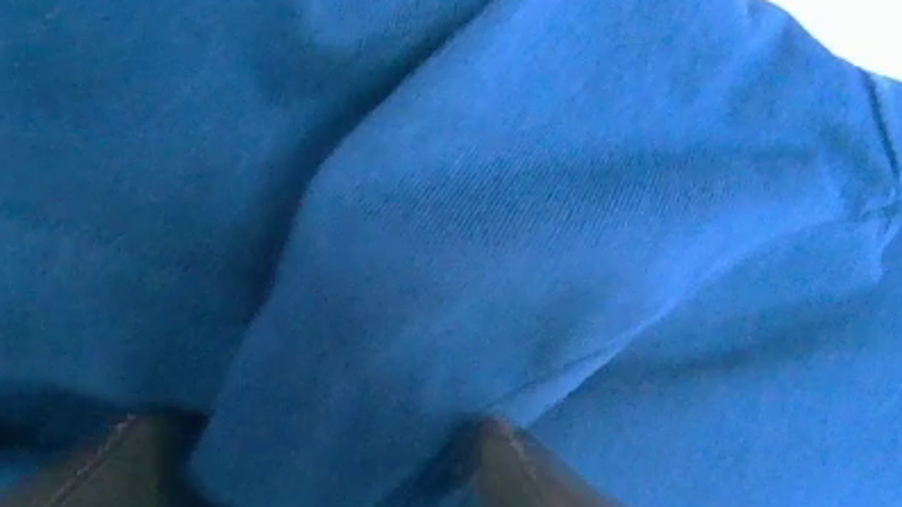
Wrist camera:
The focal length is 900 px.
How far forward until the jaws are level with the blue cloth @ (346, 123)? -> Still 0.024 m.
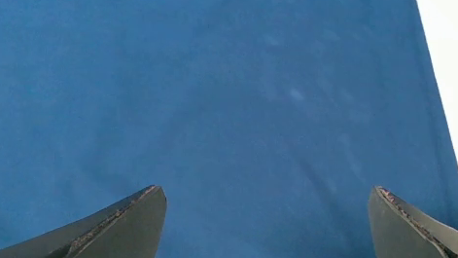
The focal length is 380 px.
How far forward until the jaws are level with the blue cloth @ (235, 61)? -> Still 0.151 m.
